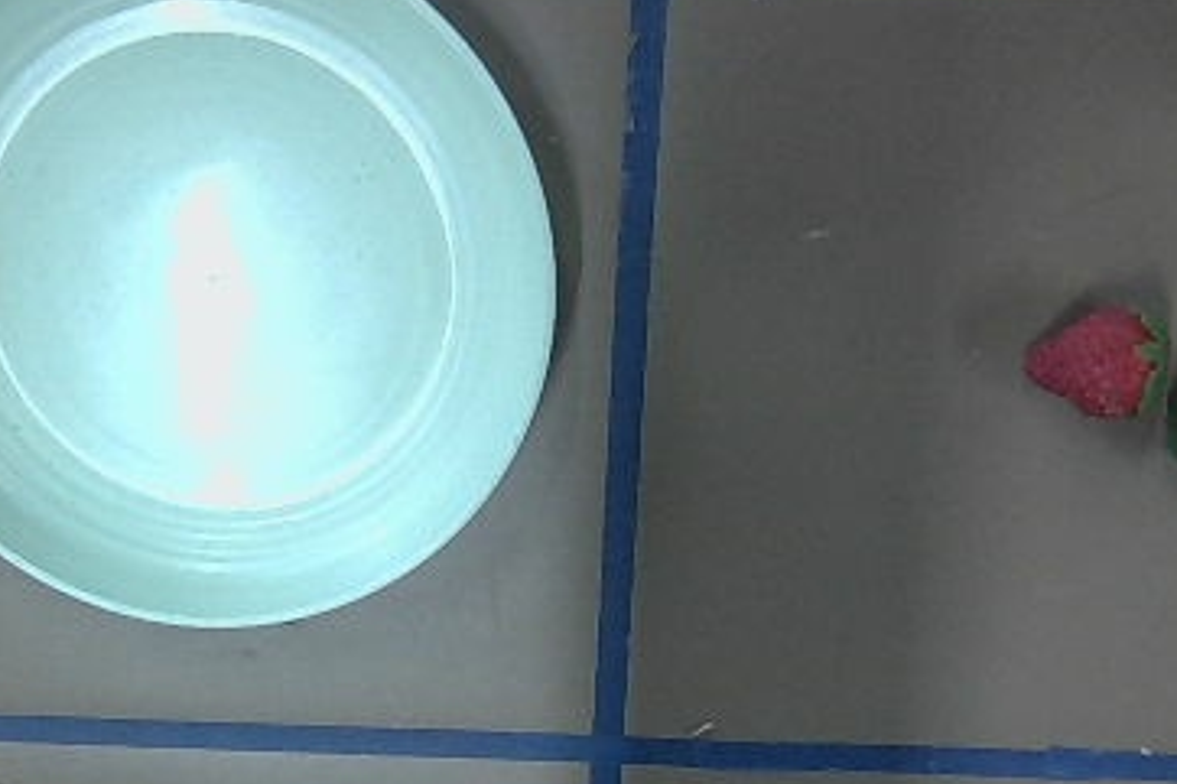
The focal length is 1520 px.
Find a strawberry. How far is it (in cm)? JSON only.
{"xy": [1107, 362], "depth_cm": 40.8}
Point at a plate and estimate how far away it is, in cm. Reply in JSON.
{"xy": [196, 248], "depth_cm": 43.1}
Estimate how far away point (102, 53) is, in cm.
41.2
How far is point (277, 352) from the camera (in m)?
0.439
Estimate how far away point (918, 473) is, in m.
0.448
